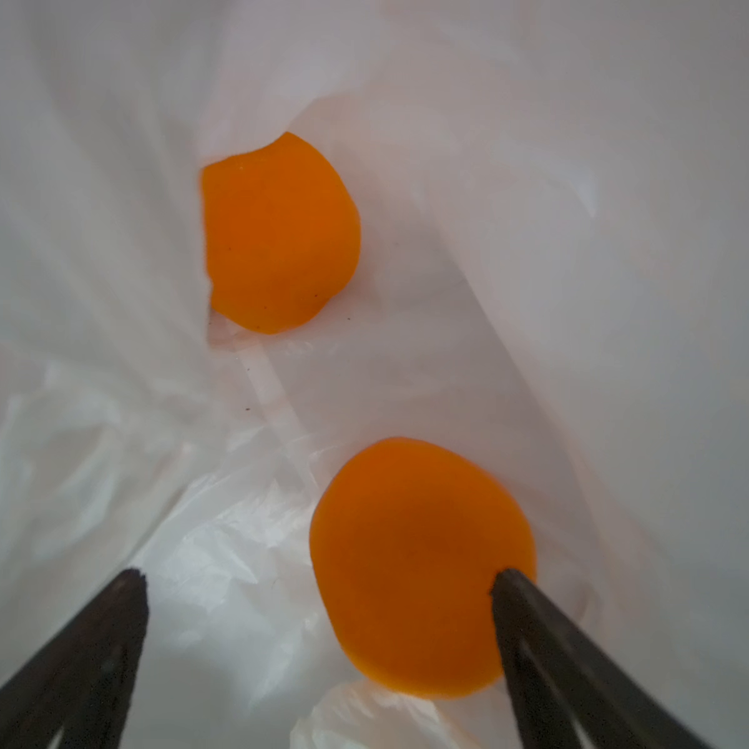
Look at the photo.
Check whether the orange @ x=282, y=216 sits less than 7 centimetres away from the jaw tips.
Answer:
no
